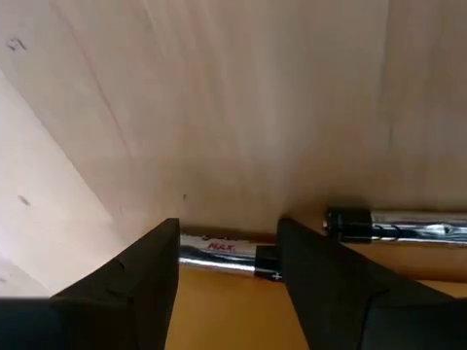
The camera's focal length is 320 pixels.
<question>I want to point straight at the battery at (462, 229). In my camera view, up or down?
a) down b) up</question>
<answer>b)</answer>
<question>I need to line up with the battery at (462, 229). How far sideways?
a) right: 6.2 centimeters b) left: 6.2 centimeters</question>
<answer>a)</answer>
